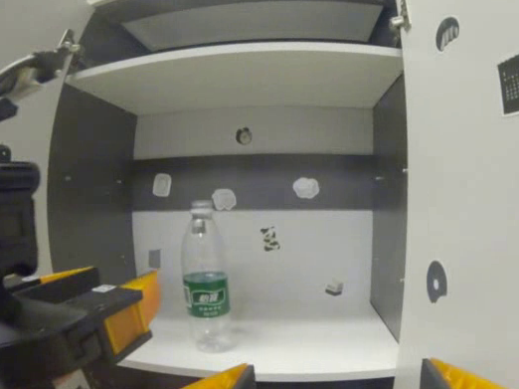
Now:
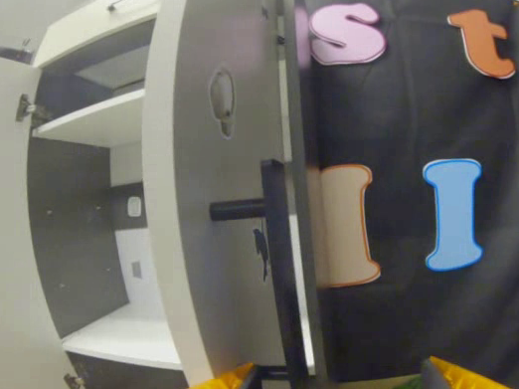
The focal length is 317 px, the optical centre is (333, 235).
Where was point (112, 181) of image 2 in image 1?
[136, 154]
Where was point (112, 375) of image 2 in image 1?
[121, 386]
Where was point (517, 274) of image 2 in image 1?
out of view
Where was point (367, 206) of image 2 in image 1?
hidden
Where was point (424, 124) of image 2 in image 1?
hidden
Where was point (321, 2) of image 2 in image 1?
hidden
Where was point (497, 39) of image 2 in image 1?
out of view
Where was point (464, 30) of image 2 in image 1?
out of view
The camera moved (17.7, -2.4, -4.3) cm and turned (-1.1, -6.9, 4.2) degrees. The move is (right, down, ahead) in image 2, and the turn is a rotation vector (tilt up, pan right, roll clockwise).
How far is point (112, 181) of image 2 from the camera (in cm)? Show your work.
Same point in image 1: (136, 154)
Lens distortion: too large to triangulate
Depth ≈ 58.6 cm
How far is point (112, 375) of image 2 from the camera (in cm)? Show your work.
Same point in image 1: (121, 386)
Lens distortion: too large to triangulate
Depth ≈ 50.0 cm
